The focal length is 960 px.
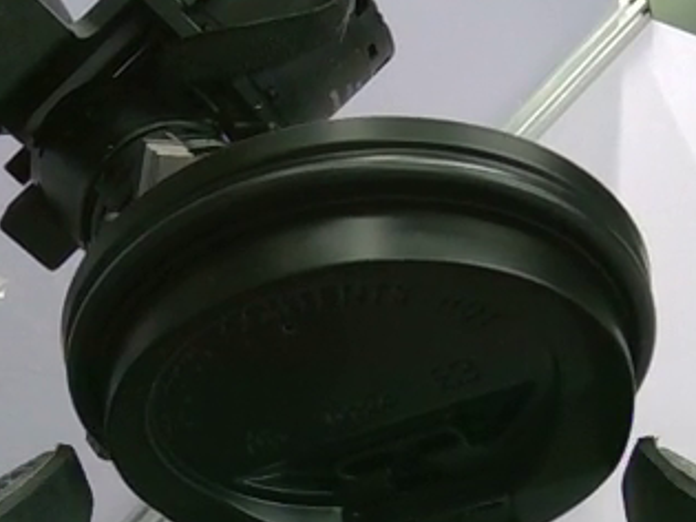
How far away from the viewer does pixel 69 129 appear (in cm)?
31.1

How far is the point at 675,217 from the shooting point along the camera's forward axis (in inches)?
37.58

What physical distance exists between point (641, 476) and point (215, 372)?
0.209 feet

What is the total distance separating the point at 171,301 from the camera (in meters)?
0.126

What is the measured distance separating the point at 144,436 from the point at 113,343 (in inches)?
0.60

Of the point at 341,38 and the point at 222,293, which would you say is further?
the point at 341,38

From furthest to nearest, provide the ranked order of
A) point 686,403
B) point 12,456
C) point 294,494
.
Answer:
point 12,456
point 686,403
point 294,494

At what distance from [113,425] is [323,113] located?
200 millimetres

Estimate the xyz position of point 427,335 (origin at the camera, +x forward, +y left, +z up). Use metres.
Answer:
(0.126, -0.011, -0.010)

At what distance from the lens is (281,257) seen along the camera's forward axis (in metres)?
0.119

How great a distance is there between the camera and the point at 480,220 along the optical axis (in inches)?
4.78

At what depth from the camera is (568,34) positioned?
1.079m

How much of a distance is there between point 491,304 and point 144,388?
0.160 ft

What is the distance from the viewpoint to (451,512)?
15.3 cm

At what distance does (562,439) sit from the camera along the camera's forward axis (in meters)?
0.143

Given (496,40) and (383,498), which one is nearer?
(383,498)

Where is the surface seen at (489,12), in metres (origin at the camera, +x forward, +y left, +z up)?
(1.002, -0.145, 0.251)

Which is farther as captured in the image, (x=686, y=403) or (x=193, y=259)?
(x=686, y=403)

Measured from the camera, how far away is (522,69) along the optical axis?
41.77 inches

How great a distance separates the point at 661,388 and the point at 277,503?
77.2 centimetres

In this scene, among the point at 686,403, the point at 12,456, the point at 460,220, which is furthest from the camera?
the point at 12,456

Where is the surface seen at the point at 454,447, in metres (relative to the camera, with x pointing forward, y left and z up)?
(0.144, -0.016, -0.029)
